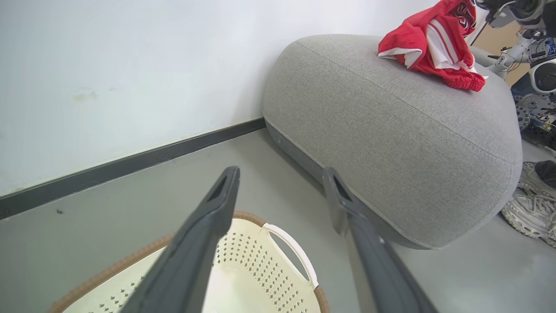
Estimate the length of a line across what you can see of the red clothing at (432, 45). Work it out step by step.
Physical size ≈ 16.2 cm
Endpoints: (378, 45), (467, 45)
Size in pixels = 467 - 378 = 89 px
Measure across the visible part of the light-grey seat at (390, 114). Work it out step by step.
Physical size ≈ 51.5 cm
Endpoints: (298, 39), (503, 205)
Size in pixels = √((503 - 298)² + (205 - 39)²) = 264 px
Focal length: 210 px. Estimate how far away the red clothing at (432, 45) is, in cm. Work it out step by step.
Distance from the camera = focal length · physical size / size in pixels = 210 · 16.2 / 89 = 38.2 cm
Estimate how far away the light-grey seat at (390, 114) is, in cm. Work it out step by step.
Distance from the camera = focal length · physical size / size in pixels = 210 · 51.5 / 264 = 41.0 cm
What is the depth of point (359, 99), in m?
0.400
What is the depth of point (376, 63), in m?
0.422
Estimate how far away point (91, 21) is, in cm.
28.3
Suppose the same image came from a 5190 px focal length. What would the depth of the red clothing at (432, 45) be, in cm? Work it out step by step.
Distance from the camera = focal length · physical size / size in pixels = 5190 · 16.2 / 89 = 944.7 cm
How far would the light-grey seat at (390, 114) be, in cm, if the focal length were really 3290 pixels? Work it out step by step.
Distance from the camera = focal length · physical size / size in pixels = 3290 · 51.5 / 264 = 641.8 cm
